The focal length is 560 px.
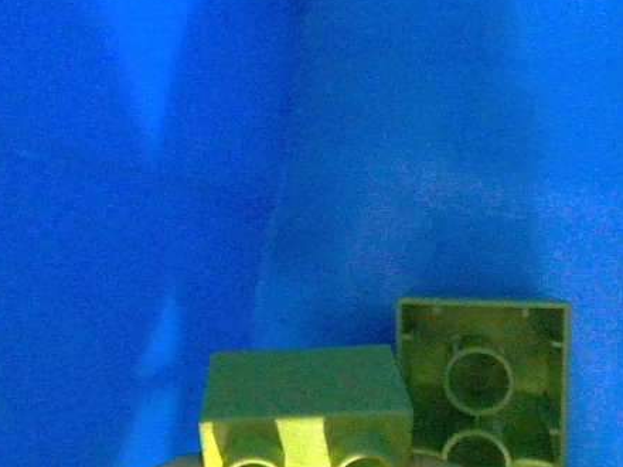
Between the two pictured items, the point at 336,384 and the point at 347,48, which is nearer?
the point at 336,384

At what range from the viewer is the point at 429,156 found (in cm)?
12.3

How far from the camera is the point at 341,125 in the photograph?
0.128m

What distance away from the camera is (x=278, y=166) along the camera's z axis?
130mm

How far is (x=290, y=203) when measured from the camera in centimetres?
13.1

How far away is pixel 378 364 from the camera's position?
90 mm

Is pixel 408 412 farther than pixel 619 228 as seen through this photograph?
No

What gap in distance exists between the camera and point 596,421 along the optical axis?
11.3 cm

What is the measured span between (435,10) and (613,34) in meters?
0.036

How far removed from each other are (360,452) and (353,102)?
80 millimetres

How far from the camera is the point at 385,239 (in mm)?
125

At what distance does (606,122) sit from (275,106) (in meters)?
0.069

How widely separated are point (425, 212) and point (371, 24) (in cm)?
4.4

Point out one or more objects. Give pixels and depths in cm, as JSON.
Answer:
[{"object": "lime green lego", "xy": [300, 409], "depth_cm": 7.8}]

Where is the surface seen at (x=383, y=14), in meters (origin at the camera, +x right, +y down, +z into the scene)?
(0.016, -0.048, 0.127)

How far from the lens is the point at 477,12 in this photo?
0.398ft

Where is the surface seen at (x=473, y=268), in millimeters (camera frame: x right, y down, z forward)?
(35, 8, 121)

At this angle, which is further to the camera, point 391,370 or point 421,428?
point 421,428
